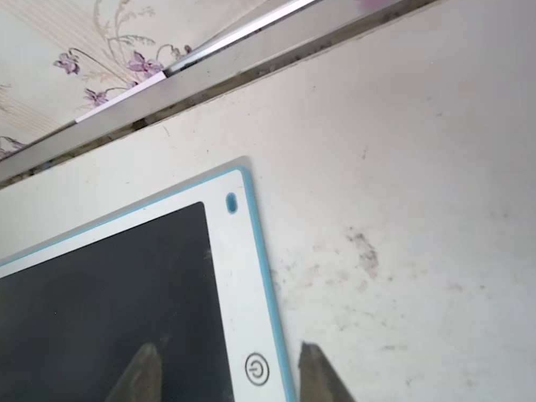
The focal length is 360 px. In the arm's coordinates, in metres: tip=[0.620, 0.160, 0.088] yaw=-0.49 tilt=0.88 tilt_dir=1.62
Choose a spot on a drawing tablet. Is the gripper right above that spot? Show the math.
Drawing tablet: pixel (161, 276)
Going straight down, the gripper lands at: (319, 324)
Offset right in the picture: about -0.093 m
Offset up in the picture: about 0.017 m
Picture right, in the arm's axes = (cos(yaw), sin(yaw)) = (cos(-0.49), sin(-0.49)) = (0.882, -0.471)
Picture up, in the arm's axes = (-sin(yaw), cos(yaw)) = (0.471, 0.882)
Move = offset right * picture right + offset up * picture up = -0.093 * (0.882, -0.471) + 0.017 * (0.471, 0.882) = (-0.074, 0.059) m
New position = tip + move = (0.620, 0.160) + (-0.074, 0.059) = (0.546, 0.219) m
Distance to move = sqrt((-0.074)^2 + 0.059^2) = 0.095 m
Lined up (within 0.02 m)? 0.095 >= 0.02, so no
